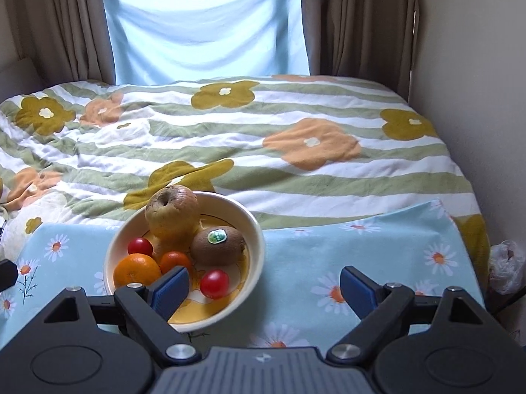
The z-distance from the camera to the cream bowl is 0.328 metres.
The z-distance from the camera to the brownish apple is 0.314 metres.
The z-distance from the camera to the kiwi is 0.310 metres.
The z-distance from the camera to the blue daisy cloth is 0.352 metres.
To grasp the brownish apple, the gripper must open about 0.067 metres.
